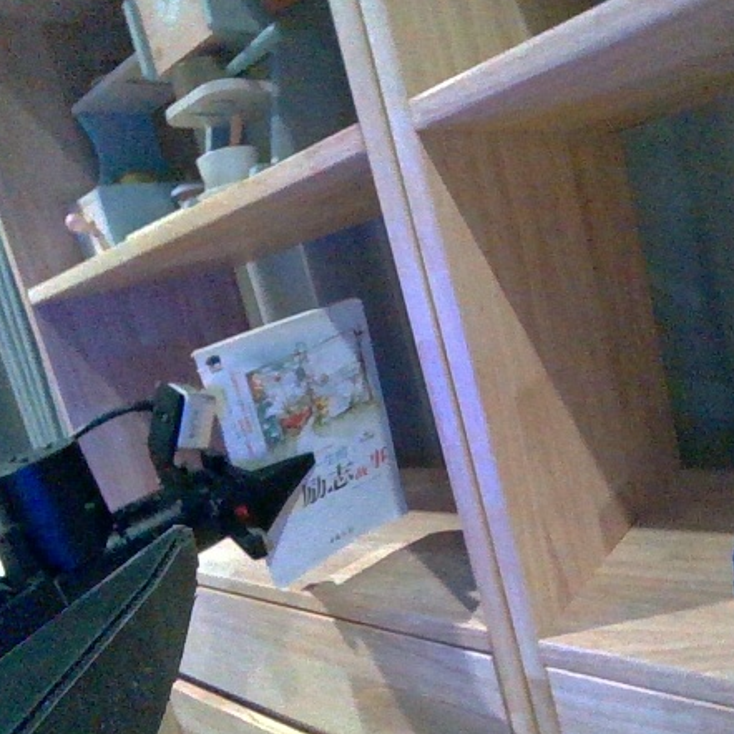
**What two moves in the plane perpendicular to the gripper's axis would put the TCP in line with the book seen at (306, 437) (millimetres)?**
85 millimetres left, 203 millimetres down

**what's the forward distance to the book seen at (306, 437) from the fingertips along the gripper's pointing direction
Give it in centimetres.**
34.2 centimetres

